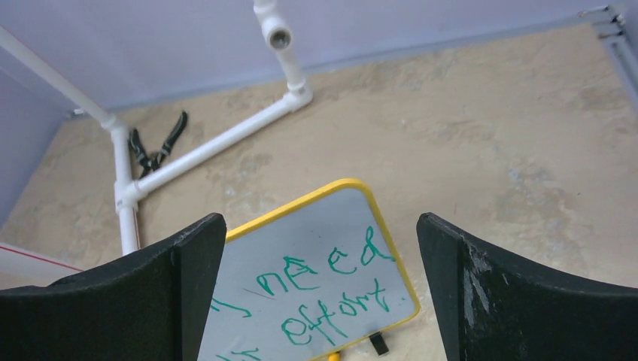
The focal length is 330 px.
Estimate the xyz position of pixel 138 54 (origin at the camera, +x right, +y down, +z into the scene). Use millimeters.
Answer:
(-378, -264, 654)

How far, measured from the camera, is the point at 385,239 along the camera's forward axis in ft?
0.873

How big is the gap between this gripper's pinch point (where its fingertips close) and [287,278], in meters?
0.133

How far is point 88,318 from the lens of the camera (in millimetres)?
64

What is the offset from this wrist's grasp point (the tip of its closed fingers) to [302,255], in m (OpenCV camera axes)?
(-0.016, 0.029, 0.107)

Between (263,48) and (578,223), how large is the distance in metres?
0.568

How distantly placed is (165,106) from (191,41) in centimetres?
16.5

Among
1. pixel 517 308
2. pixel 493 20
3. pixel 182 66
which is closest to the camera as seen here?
pixel 517 308

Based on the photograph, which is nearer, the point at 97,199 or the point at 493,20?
the point at 493,20

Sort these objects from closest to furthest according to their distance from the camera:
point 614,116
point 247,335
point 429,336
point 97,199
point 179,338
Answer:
1. point 179,338
2. point 247,335
3. point 429,336
4. point 614,116
5. point 97,199

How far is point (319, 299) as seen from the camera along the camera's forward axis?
29.4 centimetres

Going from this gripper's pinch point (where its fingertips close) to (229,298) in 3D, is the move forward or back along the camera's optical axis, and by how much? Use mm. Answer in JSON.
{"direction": "forward", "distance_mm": 120}

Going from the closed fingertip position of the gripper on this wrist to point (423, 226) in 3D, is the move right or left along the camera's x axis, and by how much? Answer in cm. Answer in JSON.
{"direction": "right", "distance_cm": 4.6}

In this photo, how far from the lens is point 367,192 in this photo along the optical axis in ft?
0.763

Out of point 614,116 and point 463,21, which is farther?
point 463,21

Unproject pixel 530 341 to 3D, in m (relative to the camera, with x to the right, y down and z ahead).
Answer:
(0.045, 0.034, 0.071)

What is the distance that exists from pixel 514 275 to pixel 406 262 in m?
0.334

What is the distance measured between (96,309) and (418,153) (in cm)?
44.6

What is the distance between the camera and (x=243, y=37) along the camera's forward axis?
603mm

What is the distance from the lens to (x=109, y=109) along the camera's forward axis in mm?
772

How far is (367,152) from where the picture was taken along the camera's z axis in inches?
19.48

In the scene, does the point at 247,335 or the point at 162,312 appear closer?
the point at 162,312

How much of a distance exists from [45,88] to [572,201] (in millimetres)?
1058

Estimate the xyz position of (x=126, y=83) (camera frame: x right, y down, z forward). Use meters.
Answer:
(-0.444, -0.229, 0.725)

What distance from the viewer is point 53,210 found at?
0.644 meters

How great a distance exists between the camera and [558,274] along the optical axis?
8.4 centimetres

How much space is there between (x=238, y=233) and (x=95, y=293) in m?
0.162
